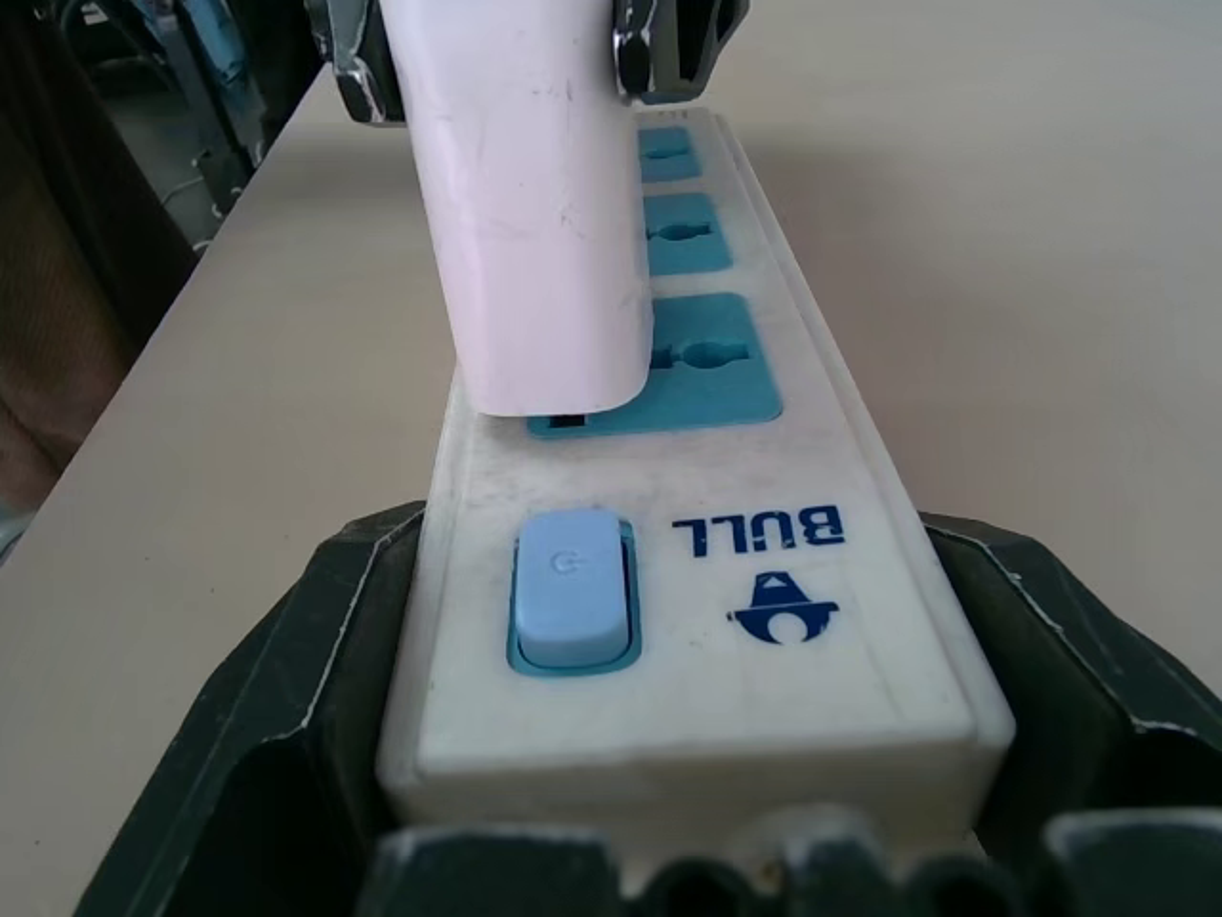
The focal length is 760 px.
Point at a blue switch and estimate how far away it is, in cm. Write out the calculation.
Position in the image: (568, 585)
Endpoints: (514, 589), (627, 589)
Size in the image = 627 - 514 = 113 px
Real size: about 1.1 cm
Depth = focal length * real size / size in the image = 760 * 1.1 / 113 = 7.4 cm
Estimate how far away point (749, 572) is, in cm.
7.6
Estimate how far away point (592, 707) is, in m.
0.07
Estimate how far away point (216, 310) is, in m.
0.21
